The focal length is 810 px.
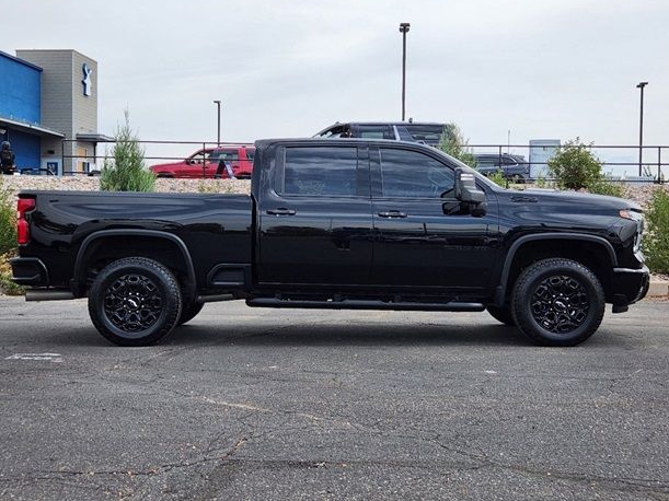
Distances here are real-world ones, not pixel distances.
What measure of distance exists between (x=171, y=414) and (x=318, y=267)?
8.76ft

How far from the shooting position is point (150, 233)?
726cm

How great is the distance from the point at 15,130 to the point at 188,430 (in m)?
37.8

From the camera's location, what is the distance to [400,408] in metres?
5.08

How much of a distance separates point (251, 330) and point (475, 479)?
15.4 feet

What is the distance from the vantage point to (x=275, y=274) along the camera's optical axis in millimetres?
7347

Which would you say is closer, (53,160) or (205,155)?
(205,155)

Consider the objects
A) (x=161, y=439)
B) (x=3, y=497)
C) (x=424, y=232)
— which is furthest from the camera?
(x=424, y=232)

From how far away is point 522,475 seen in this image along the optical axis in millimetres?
3915

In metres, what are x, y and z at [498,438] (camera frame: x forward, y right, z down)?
(4.50, 0.91, 1.05)

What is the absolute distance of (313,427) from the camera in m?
4.66

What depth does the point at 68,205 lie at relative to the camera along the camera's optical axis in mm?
7307

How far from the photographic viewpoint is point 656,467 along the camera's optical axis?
13.3 ft

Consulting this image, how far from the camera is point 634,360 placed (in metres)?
6.73

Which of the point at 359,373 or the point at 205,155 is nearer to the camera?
the point at 359,373

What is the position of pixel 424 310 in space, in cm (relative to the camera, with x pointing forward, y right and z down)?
(733, 82, 54)

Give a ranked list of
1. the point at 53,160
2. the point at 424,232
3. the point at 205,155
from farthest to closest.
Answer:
1. the point at 53,160
2. the point at 205,155
3. the point at 424,232

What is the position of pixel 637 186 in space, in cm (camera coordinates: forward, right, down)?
(2275, 855, -181)

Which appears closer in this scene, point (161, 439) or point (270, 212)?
point (161, 439)

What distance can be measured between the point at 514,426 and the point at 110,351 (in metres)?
3.76

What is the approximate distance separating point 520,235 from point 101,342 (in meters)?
3.98

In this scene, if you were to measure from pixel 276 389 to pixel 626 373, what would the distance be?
2723mm

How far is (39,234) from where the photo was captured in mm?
7295
